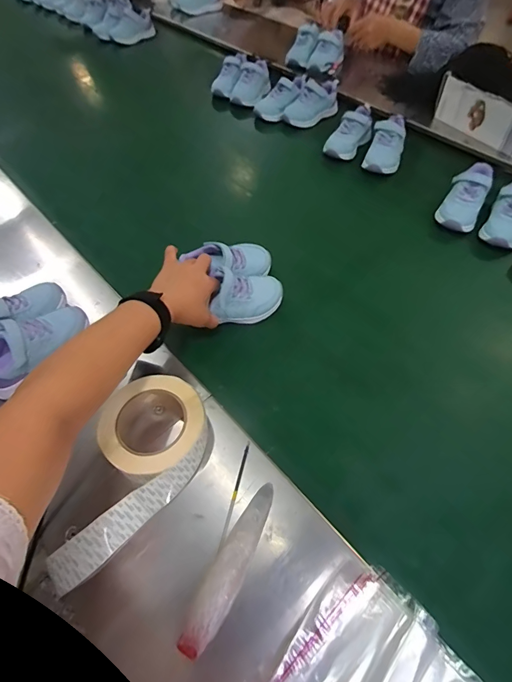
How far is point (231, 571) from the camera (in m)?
0.380
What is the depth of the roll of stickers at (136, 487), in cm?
42.7
